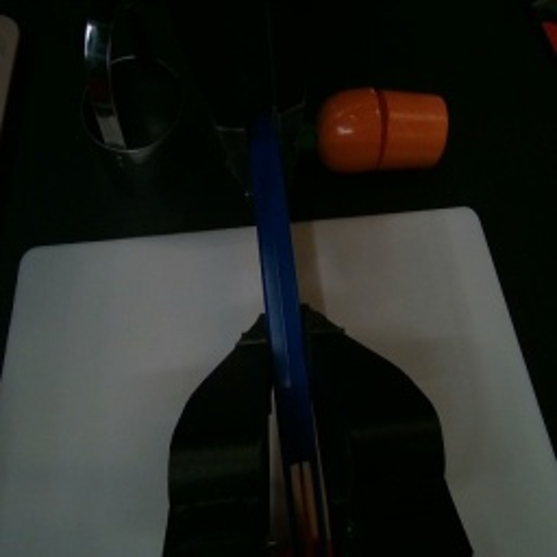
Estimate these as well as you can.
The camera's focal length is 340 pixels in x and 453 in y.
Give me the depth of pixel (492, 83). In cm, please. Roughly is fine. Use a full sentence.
The camera sees pixel (492, 83) at a depth of 23cm.
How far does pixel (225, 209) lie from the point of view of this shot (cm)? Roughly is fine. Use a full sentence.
The camera is separated from pixel (225, 209) by 19cm.
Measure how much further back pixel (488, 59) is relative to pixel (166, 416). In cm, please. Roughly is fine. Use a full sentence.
The depth offset of pixel (488, 59) relative to pixel (166, 416) is 9cm.
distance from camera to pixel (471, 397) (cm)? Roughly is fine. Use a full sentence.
Measured from the camera, pixel (471, 397) is 16cm away.
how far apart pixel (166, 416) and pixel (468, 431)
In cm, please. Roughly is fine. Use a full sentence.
The straight-line distance between pixel (166, 416) and pixel (468, 431) is 14cm.
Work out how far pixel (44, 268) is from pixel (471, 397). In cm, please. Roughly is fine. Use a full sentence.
Going straight from pixel (44, 268) to pixel (471, 397) covers 21cm.
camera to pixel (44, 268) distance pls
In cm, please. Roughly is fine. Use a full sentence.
The photo places pixel (44, 268) at a depth of 17cm.
